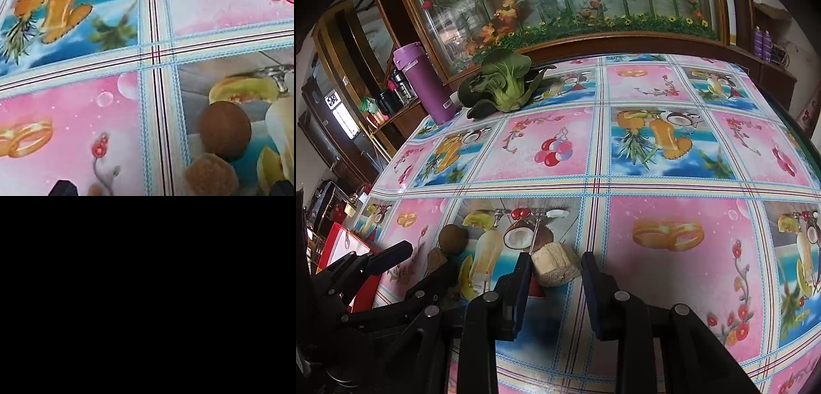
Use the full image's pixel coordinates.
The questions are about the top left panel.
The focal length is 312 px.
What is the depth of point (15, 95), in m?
0.186
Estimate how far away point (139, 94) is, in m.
0.169
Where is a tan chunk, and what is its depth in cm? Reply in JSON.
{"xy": [211, 180], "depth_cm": 12.4}
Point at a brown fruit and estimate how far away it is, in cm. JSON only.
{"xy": [224, 130], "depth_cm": 13.1}
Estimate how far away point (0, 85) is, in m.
0.194
